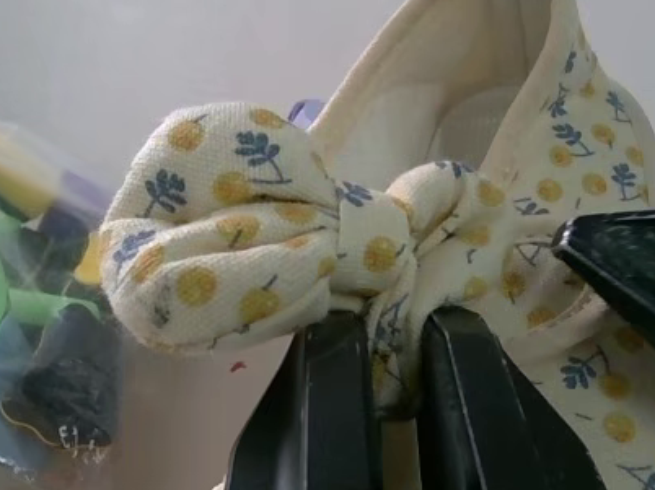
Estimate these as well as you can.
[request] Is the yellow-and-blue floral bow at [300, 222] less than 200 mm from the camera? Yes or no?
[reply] yes
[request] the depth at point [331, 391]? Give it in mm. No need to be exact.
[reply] 70 mm
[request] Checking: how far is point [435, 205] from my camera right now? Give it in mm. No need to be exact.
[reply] 95 mm
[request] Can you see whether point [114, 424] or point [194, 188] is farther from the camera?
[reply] point [114, 424]
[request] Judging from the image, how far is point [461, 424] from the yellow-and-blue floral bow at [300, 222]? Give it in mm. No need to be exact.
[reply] 32 mm
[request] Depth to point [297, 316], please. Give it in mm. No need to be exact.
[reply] 79 mm
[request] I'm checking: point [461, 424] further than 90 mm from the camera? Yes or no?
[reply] no
